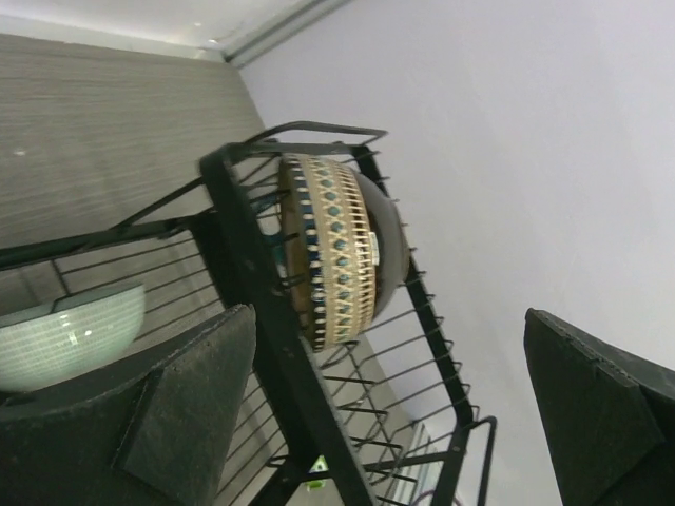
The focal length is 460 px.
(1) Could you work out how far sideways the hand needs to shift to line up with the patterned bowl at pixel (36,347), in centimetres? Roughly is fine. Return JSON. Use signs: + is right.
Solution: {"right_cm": -20}
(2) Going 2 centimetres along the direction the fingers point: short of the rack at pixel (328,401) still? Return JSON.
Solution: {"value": false}
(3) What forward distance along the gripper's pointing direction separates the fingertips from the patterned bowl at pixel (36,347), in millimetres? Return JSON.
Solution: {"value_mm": 42}
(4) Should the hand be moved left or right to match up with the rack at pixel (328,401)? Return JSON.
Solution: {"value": "left"}
